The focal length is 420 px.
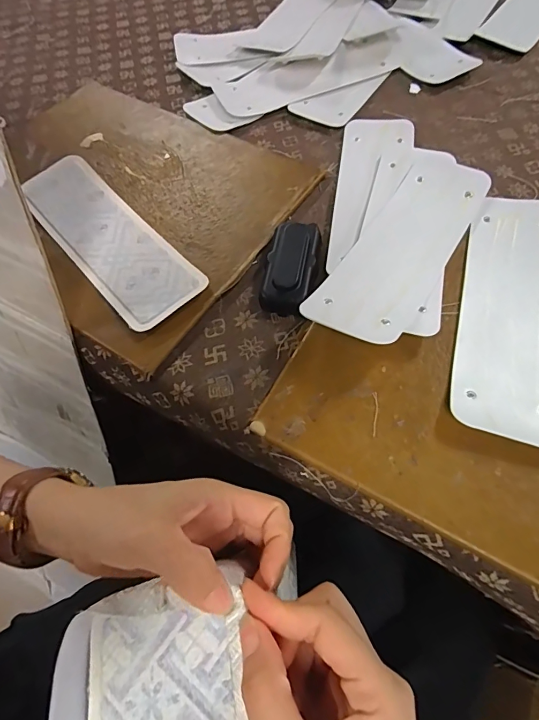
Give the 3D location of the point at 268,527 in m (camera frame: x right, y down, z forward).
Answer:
(0.000, 0.095, 0.243)

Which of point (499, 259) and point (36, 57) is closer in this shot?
point (499, 259)

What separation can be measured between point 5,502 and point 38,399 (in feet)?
1.073

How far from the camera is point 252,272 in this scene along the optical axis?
43.0 centimetres

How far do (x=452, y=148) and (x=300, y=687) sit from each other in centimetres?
54.7

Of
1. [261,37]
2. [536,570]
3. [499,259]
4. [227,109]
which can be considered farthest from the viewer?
[261,37]

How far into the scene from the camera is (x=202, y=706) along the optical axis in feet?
0.672

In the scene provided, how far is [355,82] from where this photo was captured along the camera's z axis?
0.564 metres

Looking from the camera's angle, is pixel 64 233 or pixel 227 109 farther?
pixel 227 109

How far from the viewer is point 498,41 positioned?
59.6 centimetres

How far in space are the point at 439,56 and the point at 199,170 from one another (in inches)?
15.90

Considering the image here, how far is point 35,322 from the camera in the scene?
431 millimetres

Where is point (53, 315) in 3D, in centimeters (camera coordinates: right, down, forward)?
(-20.2, -4.3, 40.1)

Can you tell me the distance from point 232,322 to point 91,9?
73.6cm

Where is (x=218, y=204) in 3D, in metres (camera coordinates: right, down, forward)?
(-0.058, -0.180, 0.474)

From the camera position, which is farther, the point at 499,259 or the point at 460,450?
the point at 499,259

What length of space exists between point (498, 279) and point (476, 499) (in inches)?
8.28

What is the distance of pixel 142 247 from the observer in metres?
0.444

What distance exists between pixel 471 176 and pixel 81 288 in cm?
42.9

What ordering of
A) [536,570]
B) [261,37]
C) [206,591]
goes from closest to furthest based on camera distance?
[206,591] → [536,570] → [261,37]

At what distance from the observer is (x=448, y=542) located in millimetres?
294

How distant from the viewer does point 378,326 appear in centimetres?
33.6

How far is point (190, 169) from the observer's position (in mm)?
501
